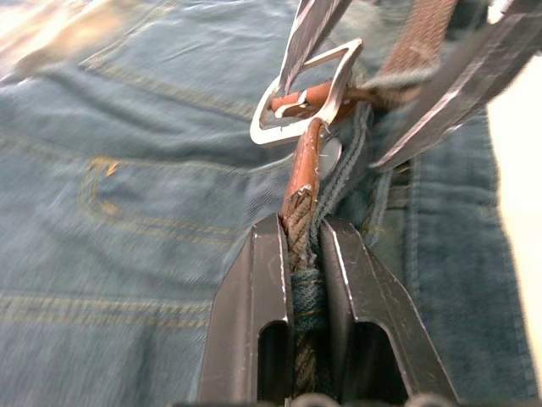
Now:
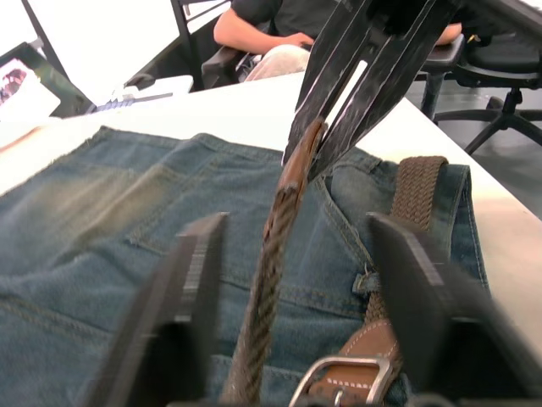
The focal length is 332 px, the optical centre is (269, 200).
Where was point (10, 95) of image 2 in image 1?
out of view
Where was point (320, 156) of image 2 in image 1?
moved
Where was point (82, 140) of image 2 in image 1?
out of view
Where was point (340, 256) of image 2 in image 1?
hidden
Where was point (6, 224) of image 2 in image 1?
out of view
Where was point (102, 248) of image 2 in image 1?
[53, 73]
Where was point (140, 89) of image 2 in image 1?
out of view
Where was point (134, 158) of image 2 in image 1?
out of view
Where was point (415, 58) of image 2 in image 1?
out of view
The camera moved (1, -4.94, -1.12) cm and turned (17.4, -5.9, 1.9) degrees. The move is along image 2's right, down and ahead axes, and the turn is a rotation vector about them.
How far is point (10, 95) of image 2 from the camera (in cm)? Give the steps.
Same point in image 1: out of view, so can't triangulate
Depth by eye ≈ 77.2 cm
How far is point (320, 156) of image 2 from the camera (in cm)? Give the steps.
Same point in image 1: it moved, so can't triangulate
Depth by eye ≈ 10.6 cm
